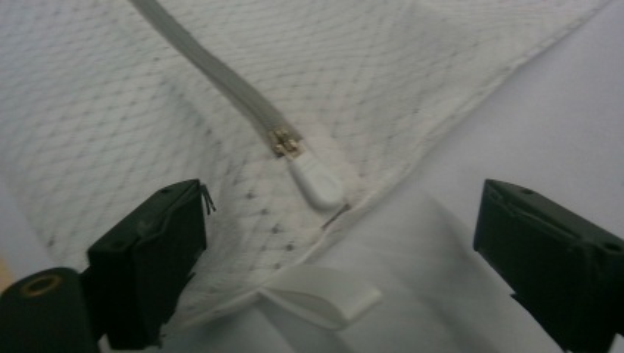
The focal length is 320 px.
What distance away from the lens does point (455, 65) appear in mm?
140

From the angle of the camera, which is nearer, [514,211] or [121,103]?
[514,211]

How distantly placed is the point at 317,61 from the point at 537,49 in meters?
0.102

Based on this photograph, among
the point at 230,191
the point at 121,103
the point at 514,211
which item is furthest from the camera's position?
the point at 121,103

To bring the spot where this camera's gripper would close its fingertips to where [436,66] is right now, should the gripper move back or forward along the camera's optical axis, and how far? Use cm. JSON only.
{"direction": "forward", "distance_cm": 2.8}

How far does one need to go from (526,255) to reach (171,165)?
110mm

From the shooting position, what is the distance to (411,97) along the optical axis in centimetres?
13.5

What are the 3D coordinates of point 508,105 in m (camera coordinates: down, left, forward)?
(-0.032, -0.087, 0.139)

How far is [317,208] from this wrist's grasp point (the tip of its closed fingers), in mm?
8

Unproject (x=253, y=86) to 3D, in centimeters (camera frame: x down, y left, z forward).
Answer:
(-3.8, 2.4, 13.3)

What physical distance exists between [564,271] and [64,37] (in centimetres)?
19.4

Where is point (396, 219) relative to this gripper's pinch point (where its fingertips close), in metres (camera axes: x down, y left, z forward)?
(0.008, -0.023, 0.008)

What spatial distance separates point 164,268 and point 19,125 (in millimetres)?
104

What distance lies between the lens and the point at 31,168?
11.7 centimetres

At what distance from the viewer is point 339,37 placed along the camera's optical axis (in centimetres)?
14.6

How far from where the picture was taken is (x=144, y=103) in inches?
5.07

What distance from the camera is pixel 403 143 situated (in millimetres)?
127

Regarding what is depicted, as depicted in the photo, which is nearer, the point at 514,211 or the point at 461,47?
the point at 514,211

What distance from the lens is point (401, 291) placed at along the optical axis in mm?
113

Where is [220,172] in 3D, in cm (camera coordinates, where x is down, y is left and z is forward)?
(-0.1, 2.9, 10.2)

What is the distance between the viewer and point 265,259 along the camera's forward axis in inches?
3.72

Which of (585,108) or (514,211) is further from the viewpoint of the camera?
(585,108)

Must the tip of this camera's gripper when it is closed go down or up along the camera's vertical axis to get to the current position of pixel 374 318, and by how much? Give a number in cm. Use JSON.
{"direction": "down", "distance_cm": 4.0}

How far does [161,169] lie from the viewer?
0.381ft

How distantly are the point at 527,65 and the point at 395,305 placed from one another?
124mm

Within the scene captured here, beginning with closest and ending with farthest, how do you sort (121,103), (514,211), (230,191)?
(514,211) → (230,191) → (121,103)
